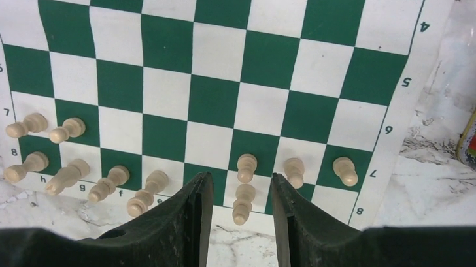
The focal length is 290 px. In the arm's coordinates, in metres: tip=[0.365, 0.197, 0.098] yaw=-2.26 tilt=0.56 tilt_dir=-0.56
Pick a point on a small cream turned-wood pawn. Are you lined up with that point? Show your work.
Small cream turned-wood pawn: at (36, 162)
Going straight down, the gripper lands at: (253, 134)
Gap right in the image: about -0.187 m
Gap up in the image: about -0.025 m
Image right, in the arm's axes = (cos(yaw), sin(yaw)) = (cos(-2.26), sin(-2.26)) = (-0.636, -0.772)
Image up, in the arm's axes = (-sin(yaw), cos(yaw)) = (0.772, -0.636)
Move = gap right * image right + gap up * image up = -0.187 * (-0.636, -0.772) + (-0.025) * (0.772, -0.636) = (0.100, 0.160) m
Target = tip + move = (0.365, 0.197) + (0.100, 0.160) = (0.465, 0.357) m
Distance to move = sqrt(0.100^2 + 0.160^2) = 0.189 m
Lined up (within 0.02 m)? 0.189 >= 0.02, so no
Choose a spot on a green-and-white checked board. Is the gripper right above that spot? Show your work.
Green-and-white checked board: at (206, 72)
Going straight down, the gripper lands at: (253, 134)
Gap right in the image: about -0.034 m
Gap up in the image: about 0.049 m
Image right, in the arm's axes = (cos(yaw), sin(yaw)) = (cos(-2.26), sin(-2.26)) = (-0.636, -0.772)
Image up, in the arm's axes = (-sin(yaw), cos(yaw)) = (0.772, -0.636)
Move = gap right * image right + gap up * image up = -0.034 * (-0.636, -0.772) + 0.049 * (0.772, -0.636) = (0.059, -0.005) m
Target = tip + move = (0.365, 0.197) + (0.059, -0.005) = (0.424, 0.192) m
Distance to move = sqrt(0.059^2 + (-0.005)^2) = 0.059 m
Lined up (within 0.02 m)? 0.059 >= 0.02, so no
